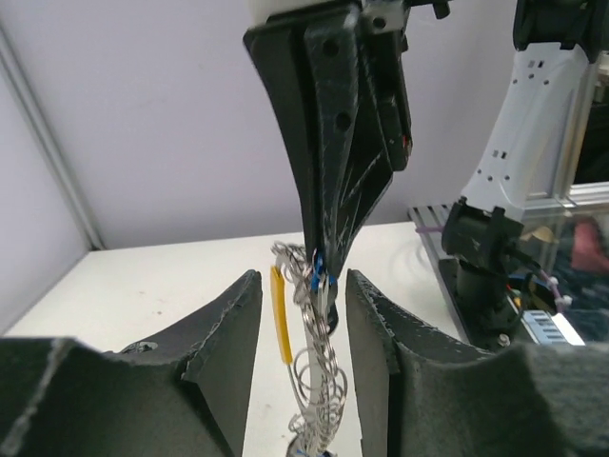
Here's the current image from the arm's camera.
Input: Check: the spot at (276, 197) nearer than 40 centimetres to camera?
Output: Nope.
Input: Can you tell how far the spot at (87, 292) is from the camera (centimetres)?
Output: 67.5 centimetres, roughly.
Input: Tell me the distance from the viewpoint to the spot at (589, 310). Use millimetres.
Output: That's 478 millimetres.
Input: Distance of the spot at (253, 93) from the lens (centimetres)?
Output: Roughly 68.3 centimetres from the viewpoint.
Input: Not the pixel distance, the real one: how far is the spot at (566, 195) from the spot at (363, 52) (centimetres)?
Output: Around 72.7 centimetres, point to point.
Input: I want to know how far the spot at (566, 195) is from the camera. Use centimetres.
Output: Looks like 72.0 centimetres.
